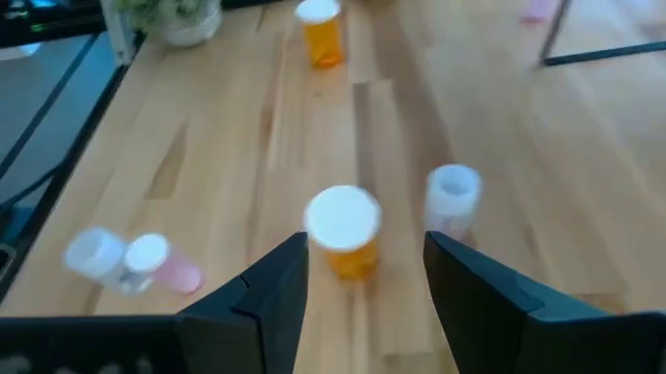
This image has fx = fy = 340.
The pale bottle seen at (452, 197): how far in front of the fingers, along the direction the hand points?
The pale bottle seen at (452, 197): 102 millimetres.

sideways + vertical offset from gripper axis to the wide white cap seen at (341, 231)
It's 10 millimetres left and 41 millimetres down in the gripper's frame.

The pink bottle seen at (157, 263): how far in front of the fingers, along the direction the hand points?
The pink bottle seen at (157, 263): 92 millimetres.

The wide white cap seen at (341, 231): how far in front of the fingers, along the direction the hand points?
The wide white cap seen at (341, 231): 88 millimetres.

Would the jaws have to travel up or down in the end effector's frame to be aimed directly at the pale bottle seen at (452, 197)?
In the gripper's own frame, pointing straight at the pale bottle seen at (452, 197) requires the gripper to move down.

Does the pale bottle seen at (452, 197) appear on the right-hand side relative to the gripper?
Yes.

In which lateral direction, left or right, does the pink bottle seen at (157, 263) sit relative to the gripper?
The pink bottle seen at (157, 263)? left.

